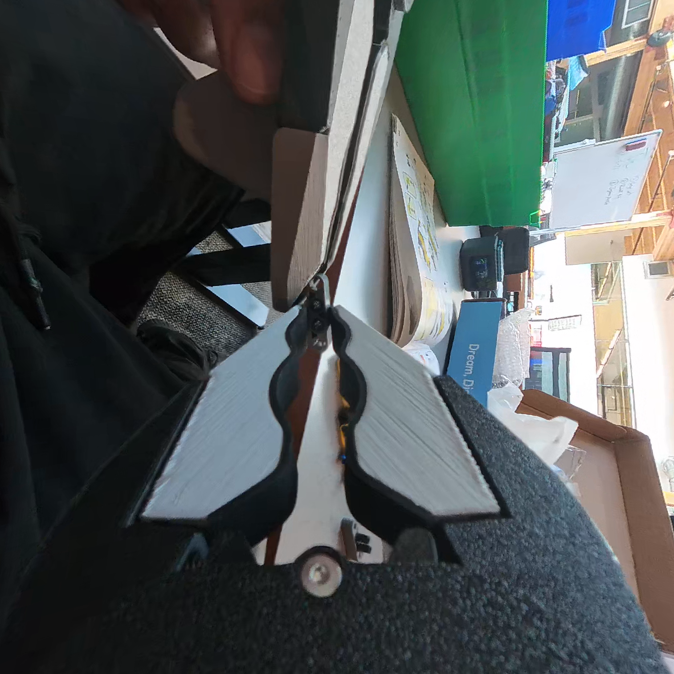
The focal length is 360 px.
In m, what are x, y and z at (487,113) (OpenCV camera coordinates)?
(0.125, -0.187, 0.311)

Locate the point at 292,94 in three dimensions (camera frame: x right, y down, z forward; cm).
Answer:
(-1.2, -6.3, 9.5)

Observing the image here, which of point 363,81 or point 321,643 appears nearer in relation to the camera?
point 321,643

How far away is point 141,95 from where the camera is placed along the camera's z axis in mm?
228

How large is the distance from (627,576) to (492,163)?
0.615m

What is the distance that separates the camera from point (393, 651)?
44 millimetres

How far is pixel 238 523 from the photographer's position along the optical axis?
6.3cm

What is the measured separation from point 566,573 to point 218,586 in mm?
53

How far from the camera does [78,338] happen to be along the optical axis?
0.184 meters

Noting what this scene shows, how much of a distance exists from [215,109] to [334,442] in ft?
0.559

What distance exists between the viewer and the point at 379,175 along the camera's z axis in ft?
0.879

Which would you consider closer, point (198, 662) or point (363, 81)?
point (198, 662)

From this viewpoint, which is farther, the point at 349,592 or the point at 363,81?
the point at 363,81

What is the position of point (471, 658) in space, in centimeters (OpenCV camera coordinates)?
(1.6, 3.9, 4.4)

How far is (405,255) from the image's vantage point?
0.917 feet

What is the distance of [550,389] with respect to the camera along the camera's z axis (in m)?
2.641

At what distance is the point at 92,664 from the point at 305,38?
124 mm

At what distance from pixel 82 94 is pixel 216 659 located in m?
0.260

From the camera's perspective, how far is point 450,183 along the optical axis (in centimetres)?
39.9

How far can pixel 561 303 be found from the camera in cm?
496.8

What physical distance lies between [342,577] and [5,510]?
154 mm
